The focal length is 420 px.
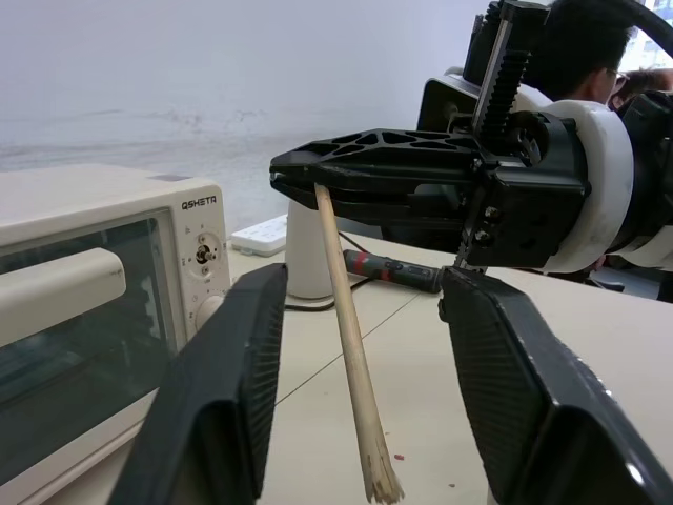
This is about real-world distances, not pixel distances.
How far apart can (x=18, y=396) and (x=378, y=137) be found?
0.779ft

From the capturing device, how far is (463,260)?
15.4 cm

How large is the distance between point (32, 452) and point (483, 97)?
0.297 m

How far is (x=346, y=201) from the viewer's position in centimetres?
14.5

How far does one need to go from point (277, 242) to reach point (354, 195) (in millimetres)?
632

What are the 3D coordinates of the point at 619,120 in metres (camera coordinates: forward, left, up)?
(0.137, -0.097, 0.045)

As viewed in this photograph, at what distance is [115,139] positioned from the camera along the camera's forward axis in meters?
0.578

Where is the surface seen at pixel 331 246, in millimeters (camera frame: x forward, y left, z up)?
(121, 0, 2)

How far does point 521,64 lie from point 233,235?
66.0 cm

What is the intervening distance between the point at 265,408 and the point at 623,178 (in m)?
0.132

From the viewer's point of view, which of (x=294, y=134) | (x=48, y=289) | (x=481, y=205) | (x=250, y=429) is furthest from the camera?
(x=294, y=134)

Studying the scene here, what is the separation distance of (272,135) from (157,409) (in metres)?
0.807

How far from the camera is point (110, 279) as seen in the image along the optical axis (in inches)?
8.48

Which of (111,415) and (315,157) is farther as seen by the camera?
(111,415)

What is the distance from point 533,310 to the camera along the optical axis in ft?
0.236

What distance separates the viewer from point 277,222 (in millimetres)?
836

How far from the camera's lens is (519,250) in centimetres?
14.8

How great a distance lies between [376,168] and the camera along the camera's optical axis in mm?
136

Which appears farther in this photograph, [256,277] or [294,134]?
[294,134]

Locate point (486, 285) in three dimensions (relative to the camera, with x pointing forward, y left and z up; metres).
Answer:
(0.083, -0.031, -0.006)

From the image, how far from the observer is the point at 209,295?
1.107ft

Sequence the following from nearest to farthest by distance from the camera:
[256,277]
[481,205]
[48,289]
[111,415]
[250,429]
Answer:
[250,429]
[256,277]
[481,205]
[48,289]
[111,415]
